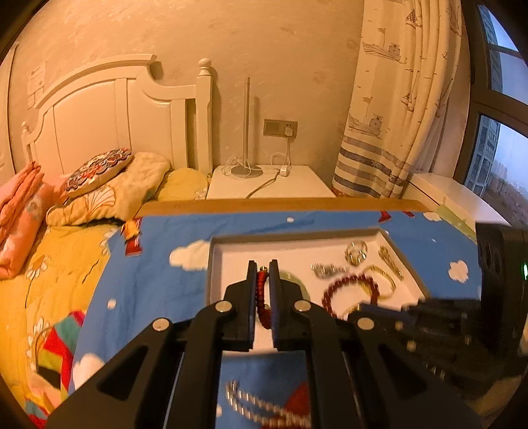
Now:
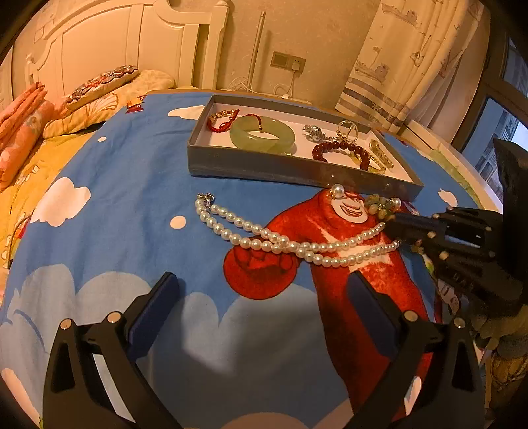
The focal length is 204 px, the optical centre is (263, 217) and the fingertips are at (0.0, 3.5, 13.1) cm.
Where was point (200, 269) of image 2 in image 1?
out of view
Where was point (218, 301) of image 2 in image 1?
out of view
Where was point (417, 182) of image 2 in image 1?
[425, 293]
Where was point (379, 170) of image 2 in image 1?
[389, 296]
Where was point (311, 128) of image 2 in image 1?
[319, 267]
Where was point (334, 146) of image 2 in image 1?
[343, 282]
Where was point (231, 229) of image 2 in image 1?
[259, 413]
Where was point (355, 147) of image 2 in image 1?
[365, 278]
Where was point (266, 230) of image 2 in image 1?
[283, 409]
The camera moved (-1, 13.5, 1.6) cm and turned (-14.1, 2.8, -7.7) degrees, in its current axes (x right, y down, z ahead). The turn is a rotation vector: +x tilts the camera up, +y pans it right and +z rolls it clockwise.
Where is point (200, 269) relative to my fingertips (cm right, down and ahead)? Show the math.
Same point in image 1: out of view, so can't triangulate
Depth ≈ 12.4 cm
Right of the camera ≈ -4.0 cm
Down from the camera ≈ 3.3 cm
From the fingertips = (right, down, depth) - fingertips = (-4.0, 3.3, 12.4) - (0.0, 3.5, 13.1) = (-4.0, -0.2, -0.7) cm
Would the fingertips close on that exact spot? maybe
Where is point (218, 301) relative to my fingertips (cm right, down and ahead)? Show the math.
Same point in image 1: out of view, so can't triangulate
Depth ≈ 11.3 cm
Right of the camera ≈ -2.7 cm
Down from the camera ≈ 5.0 cm
From the fingertips = (right, down, depth) - fingertips = (-2.7, 5.0, 11.3) - (0.0, 3.5, 13.1) = (-2.7, 1.5, -1.8) cm
Would the fingertips close on that exact spot? maybe
